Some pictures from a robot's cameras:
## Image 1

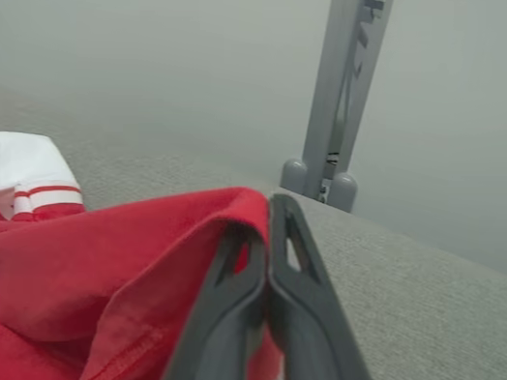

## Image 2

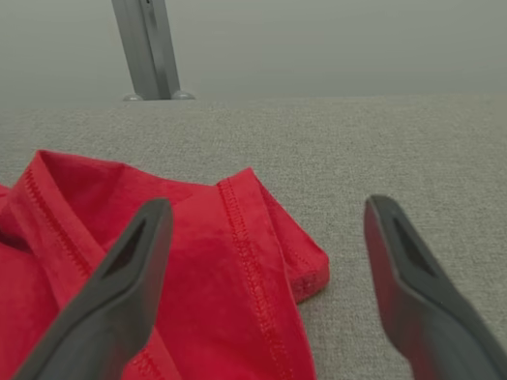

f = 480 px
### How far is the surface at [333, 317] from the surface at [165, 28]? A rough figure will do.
56 centimeters.

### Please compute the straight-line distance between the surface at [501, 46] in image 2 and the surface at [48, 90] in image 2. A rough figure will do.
66 centimeters.

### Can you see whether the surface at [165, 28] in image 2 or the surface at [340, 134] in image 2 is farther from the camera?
The surface at [165, 28] in image 2.

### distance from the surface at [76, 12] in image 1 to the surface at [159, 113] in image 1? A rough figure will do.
22 centimeters.

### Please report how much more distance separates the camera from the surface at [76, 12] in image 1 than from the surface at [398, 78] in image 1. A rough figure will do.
20 centimeters.

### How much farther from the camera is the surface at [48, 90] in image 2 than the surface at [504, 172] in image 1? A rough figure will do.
16 centimeters.

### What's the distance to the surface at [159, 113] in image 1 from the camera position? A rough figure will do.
80 centimeters.

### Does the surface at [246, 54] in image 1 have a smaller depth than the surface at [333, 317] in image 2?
Nope.

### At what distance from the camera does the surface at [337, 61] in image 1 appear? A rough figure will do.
62 centimeters.

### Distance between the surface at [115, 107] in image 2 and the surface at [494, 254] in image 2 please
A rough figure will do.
32 centimeters.

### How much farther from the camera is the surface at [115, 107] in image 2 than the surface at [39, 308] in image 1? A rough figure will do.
21 centimeters.

